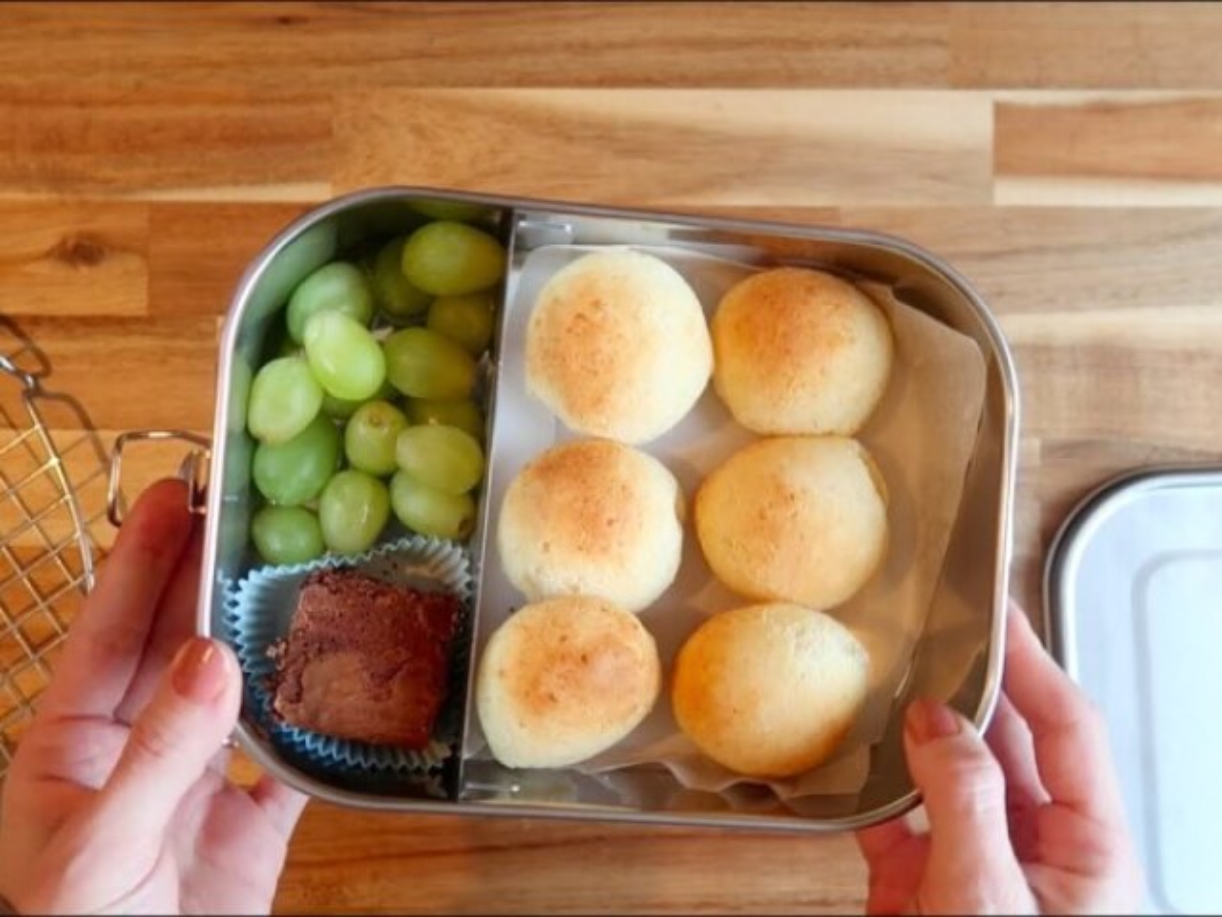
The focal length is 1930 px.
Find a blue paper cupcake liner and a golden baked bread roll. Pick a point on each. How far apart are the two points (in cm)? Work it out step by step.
Blue paper cupcake liner: at (273, 619), depth ~ 49.5 cm
Golden baked bread roll: at (617, 346), depth ~ 48.2 cm
Difference across the image ~ 11.2 cm
Depth difference = 49.5 - 48.2 = 1.3 cm
Straight-line distance = sqrt(difference across the image**2 + depth difference**2) = sqrt(11.2**2 + 1.3**2) = 11.3 cm
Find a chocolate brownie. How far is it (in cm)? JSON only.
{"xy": [365, 660], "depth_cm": 48.1}
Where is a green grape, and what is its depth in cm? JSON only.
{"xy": [451, 258], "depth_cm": 48.8}
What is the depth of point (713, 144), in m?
0.567
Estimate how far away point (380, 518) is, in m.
0.495
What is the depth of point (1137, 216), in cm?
56.4
